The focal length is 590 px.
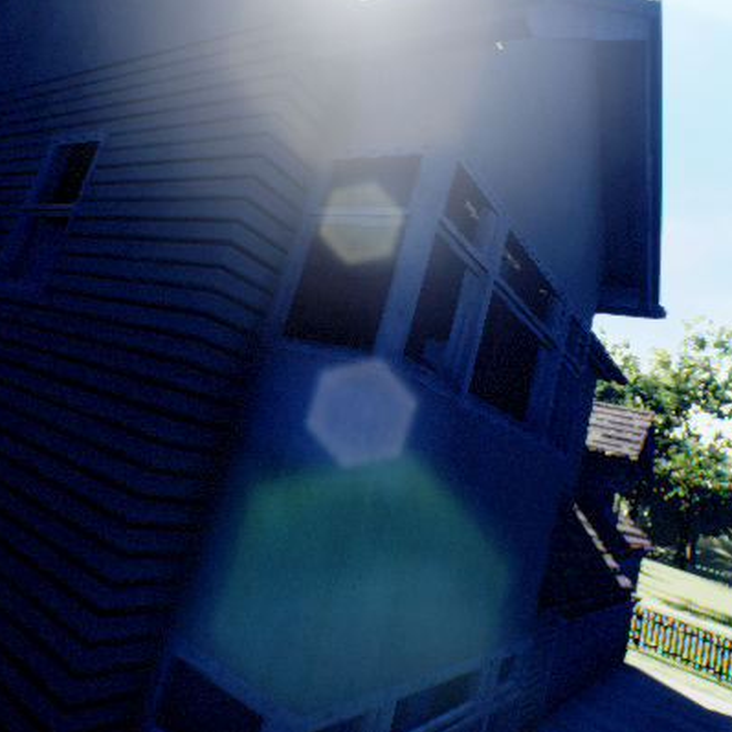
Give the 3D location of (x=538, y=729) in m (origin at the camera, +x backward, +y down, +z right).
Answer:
(-11.66, 6.63, 3.19)

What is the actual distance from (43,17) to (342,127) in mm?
5319

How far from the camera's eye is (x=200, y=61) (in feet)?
15.3

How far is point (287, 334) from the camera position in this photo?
442cm

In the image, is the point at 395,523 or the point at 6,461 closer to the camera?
the point at 395,523

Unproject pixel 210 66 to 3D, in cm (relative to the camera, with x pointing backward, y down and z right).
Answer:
(-458, -246, -128)

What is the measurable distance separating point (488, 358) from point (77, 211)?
4.83 m

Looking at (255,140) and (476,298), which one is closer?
(255,140)

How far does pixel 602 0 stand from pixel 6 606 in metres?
5.80

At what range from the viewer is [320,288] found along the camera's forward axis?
434 cm

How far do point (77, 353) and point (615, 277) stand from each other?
242 inches

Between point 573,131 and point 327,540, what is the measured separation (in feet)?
15.0

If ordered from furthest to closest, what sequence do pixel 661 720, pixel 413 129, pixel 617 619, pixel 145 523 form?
pixel 617 619 > pixel 661 720 > pixel 413 129 > pixel 145 523

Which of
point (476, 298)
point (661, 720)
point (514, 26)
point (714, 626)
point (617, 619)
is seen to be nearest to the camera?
point (514, 26)

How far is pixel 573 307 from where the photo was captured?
6.37 m

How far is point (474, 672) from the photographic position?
6522 mm

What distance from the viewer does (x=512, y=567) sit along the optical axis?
5.86m

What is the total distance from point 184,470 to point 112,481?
440mm

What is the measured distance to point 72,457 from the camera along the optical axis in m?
4.08

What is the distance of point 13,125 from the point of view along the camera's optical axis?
6.38 metres

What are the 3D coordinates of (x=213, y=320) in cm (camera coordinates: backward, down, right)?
(-383, -32, -100)

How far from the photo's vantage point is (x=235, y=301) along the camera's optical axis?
13.0 feet

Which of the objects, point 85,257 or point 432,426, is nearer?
point 432,426
